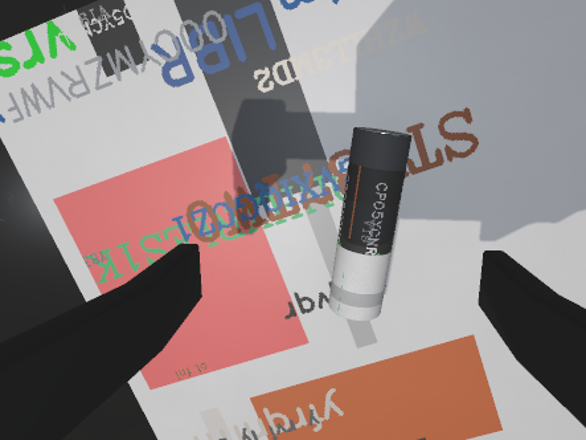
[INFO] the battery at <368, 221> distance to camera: 14.4 centimeters
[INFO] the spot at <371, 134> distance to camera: 13.7 centimeters
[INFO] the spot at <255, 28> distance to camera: 15.1 centimeters
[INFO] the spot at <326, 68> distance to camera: 15.2 centimeters
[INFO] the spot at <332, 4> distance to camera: 14.5 centimeters
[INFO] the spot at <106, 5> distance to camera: 15.6 centimeters
